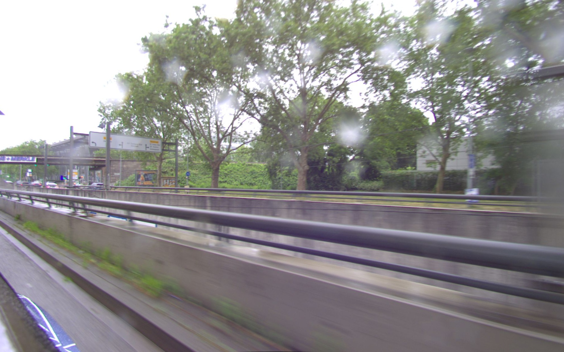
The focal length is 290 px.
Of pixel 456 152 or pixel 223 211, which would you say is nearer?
pixel 223 211

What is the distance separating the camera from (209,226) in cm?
1590

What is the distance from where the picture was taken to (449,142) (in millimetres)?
33519

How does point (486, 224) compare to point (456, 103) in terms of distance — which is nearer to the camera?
point (486, 224)

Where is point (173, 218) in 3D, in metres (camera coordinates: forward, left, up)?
(18.47, 6.56, -2.66)

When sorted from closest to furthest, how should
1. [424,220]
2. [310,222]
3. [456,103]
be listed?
[424,220] → [310,222] → [456,103]

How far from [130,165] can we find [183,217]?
52463mm

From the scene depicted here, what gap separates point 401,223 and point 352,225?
1691 mm

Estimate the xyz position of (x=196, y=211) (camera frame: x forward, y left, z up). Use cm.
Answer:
(1683, 465, -203)

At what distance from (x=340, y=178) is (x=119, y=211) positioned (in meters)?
27.8

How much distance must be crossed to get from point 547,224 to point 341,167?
33.7 metres

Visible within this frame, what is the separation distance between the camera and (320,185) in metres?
42.1

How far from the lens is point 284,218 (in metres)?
12.5

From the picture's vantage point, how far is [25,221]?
366 inches

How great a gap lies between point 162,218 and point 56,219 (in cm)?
1269

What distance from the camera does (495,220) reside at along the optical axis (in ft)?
25.3

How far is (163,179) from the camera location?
5472cm

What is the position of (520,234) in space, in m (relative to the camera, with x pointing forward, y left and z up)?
(7.41, -6.13, -1.46)

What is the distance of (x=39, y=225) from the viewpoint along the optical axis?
814cm

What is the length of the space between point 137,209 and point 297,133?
16.2 metres

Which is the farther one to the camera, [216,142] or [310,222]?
[216,142]

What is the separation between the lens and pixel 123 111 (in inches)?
1308

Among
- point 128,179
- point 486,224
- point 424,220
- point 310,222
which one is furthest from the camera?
point 128,179
